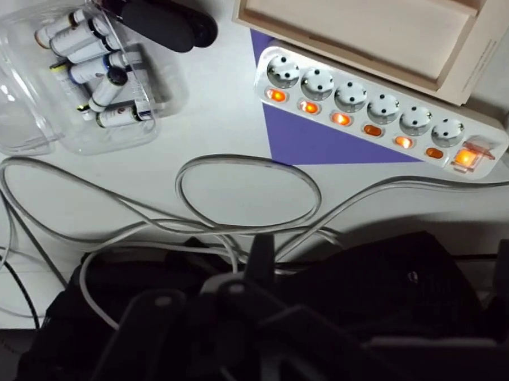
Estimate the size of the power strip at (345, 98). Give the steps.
Physical span ≈ 31.3 cm
Edges: (258, 65), (501, 157)
Apparent span = √((501 - 258)² + (157 - 65)²) = 260 px
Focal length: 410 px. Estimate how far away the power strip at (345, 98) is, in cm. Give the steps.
Distance = focal length × physical span / apparent span = 410 × 31.3 / 260 = 49.4 cm
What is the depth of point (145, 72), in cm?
53.2
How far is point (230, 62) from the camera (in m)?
0.523
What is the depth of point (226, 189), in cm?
63.8
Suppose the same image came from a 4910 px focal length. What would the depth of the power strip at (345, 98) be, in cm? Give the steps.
Distance = focal length × physical span / apparent span = 4910 × 31.3 / 260 = 591.1 cm
